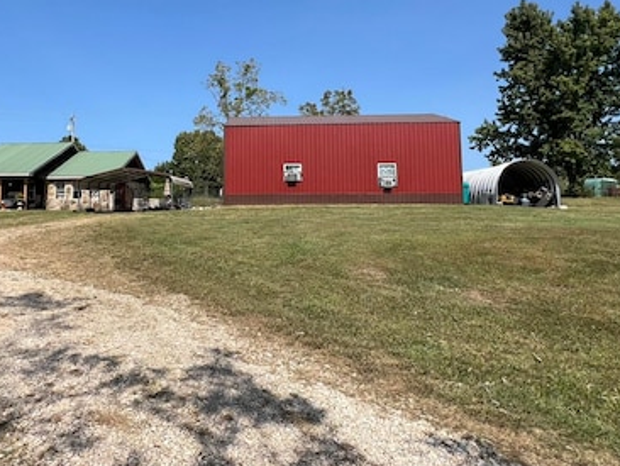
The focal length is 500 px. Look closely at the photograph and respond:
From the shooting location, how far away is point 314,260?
9.96 meters

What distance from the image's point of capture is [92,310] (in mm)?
6661

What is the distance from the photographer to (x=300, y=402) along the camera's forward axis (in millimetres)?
4444

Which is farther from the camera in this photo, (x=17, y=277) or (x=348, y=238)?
(x=348, y=238)

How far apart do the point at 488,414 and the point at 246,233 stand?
931 centimetres

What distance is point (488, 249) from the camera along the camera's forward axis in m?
10.6

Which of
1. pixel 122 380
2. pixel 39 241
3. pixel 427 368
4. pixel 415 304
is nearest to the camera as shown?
pixel 122 380

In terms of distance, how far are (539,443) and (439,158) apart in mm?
23376

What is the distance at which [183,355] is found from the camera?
5.31 m

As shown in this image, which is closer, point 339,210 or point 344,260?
point 344,260

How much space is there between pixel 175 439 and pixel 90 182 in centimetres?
2825

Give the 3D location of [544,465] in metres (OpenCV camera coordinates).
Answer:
(1.55, 1.55, 3.87)

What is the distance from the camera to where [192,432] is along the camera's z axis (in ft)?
12.3

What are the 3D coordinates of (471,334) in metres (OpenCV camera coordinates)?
(1.84, 1.16, 6.40)

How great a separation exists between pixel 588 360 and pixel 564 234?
7107 millimetres

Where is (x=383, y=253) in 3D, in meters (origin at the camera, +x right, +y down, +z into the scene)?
(1.41, 0.36, 10.48)

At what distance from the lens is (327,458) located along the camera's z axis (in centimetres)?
360

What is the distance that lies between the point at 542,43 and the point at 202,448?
44720 mm

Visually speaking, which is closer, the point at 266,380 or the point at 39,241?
the point at 266,380

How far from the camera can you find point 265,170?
84.7 ft

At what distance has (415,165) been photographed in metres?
26.2

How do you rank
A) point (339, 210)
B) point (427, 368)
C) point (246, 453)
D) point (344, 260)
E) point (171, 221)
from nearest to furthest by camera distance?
1. point (246, 453)
2. point (427, 368)
3. point (344, 260)
4. point (171, 221)
5. point (339, 210)

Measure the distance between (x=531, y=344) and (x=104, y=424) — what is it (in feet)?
15.3
